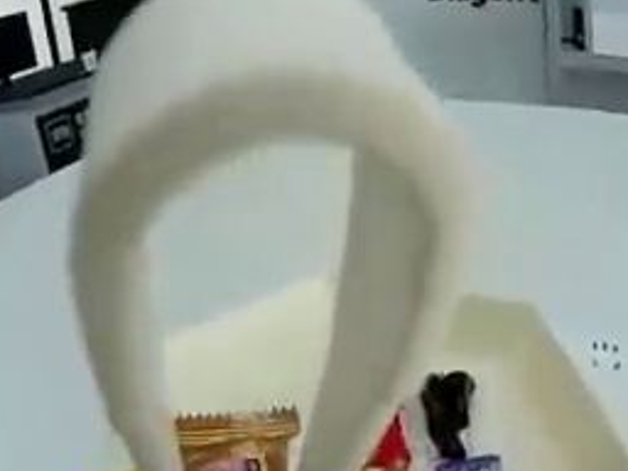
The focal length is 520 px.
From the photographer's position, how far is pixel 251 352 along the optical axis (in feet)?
0.863

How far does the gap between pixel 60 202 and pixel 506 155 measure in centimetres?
51.1

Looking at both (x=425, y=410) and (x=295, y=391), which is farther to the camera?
(x=295, y=391)

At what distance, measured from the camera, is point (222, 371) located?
250mm

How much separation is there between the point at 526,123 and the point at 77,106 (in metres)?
1.815

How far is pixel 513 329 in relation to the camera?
0.794 ft

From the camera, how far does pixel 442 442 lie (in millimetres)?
200

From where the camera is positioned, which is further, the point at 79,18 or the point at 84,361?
the point at 79,18

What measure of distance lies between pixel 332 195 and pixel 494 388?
0.293 metres

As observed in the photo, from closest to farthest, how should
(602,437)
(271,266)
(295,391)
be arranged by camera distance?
(602,437) → (295,391) → (271,266)

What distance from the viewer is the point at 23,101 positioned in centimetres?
170.7

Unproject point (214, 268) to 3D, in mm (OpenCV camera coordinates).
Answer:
(-75, 25, 385)

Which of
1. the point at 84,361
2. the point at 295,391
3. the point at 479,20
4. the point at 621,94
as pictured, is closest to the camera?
the point at 295,391

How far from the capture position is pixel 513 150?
0.547m

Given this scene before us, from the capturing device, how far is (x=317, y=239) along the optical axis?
1.351ft

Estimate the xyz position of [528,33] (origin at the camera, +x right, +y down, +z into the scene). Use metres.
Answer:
(0.938, -0.848, 1.956)

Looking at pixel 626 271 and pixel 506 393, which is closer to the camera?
pixel 506 393

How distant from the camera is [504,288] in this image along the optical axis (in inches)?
12.58

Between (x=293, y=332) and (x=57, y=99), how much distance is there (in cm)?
190.2

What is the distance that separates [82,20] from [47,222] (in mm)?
3125

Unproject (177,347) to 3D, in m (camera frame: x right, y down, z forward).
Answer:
(-0.068, 0.057, 0.250)

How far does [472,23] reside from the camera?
6.685 feet

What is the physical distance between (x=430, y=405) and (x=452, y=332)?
0.163 ft
